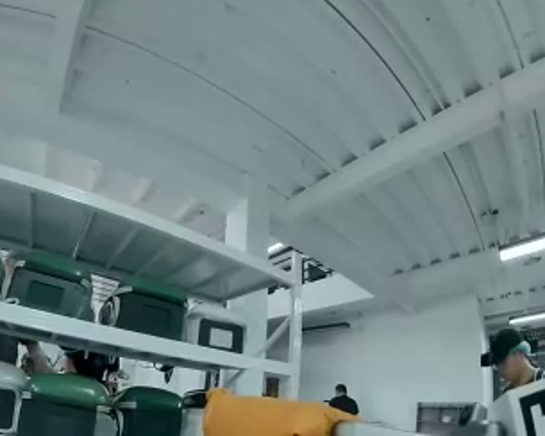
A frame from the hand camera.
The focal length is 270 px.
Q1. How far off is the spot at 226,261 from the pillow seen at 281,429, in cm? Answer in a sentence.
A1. A straight line from the pillow seen at 281,429 to the spot at 226,261 would be 95.4 cm long.

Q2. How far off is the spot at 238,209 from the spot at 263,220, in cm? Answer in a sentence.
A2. A straight line from the spot at 263,220 to the spot at 238,209 would be 19.5 cm long.

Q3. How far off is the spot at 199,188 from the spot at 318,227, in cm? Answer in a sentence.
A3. A straight line from the spot at 318,227 to the spot at 199,188 would be 122.5 cm long.

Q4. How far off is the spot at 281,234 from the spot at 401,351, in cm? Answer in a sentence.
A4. A straight line from the spot at 401,351 to the spot at 281,234 would be 297.4 cm long.

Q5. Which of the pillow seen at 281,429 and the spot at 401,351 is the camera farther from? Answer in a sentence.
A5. Of the pillow seen at 281,429 and the spot at 401,351, the more remote from the camera is the spot at 401,351.

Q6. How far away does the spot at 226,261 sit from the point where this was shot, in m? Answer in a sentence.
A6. From the lens, the spot at 226,261 is about 1.109 m away.

